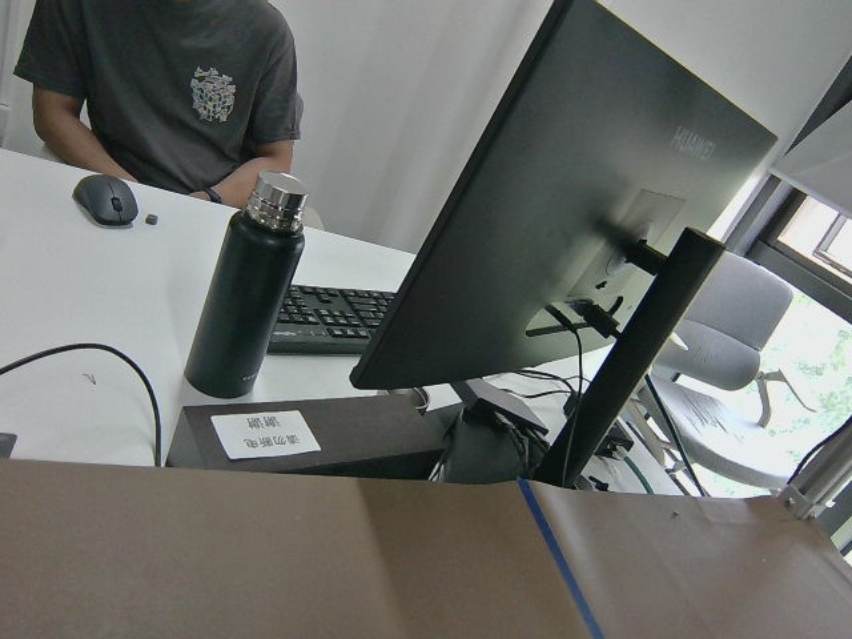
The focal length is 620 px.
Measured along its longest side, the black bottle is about twenty-three centimetres.
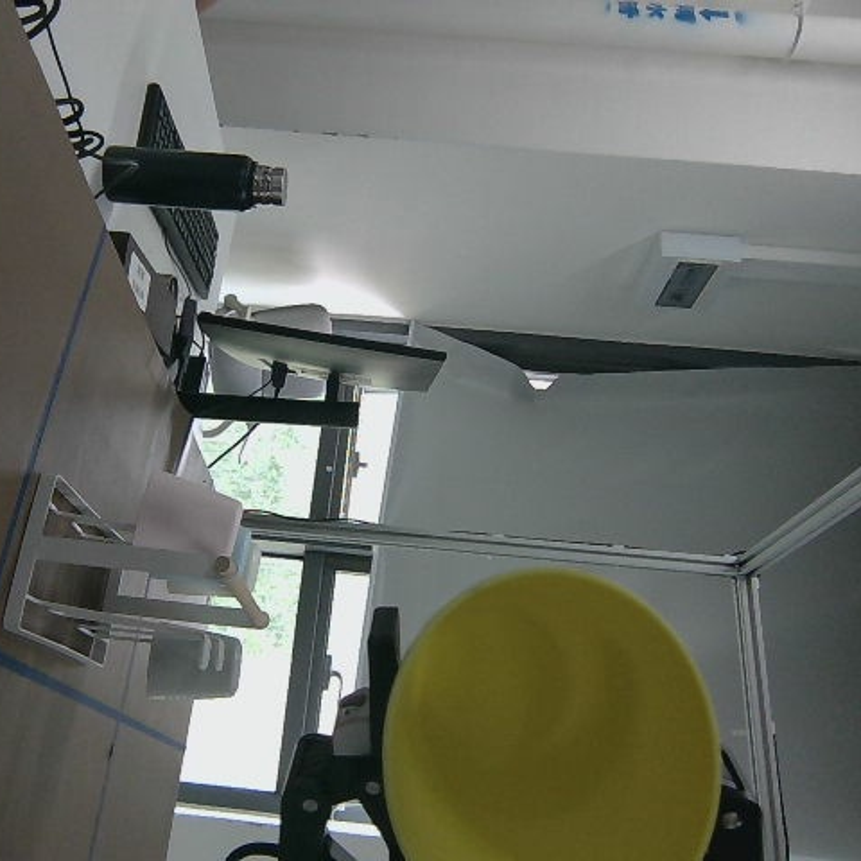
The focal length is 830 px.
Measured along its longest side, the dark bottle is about twenty-three centimetres.
